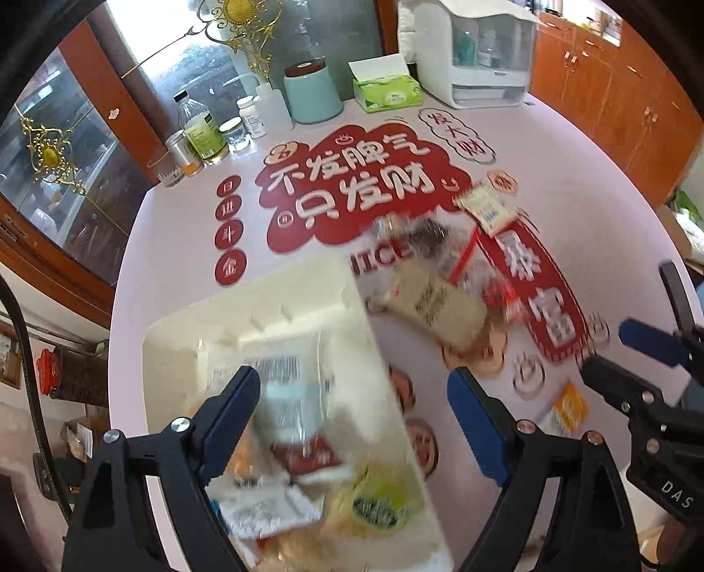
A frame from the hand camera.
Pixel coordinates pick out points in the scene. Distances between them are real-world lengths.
- Based on this photo, what's the distance between pixel (x=347, y=475) and pixel (x=490, y=238)?
- 0.318 meters
- How big is the depth gap between pixel (x=389, y=291) and pixel (x=287, y=410)?
- 0.055 meters
- Is pixel (x=490, y=238) located more distant from the camera compared to pixel (x=548, y=379)?
- yes
- Which lies at the greater depth: pixel (x=363, y=104) or pixel (x=280, y=482)?
- pixel (x=363, y=104)
- Distance of pixel (x=347, y=475) from the lens?
- 0.197 meters
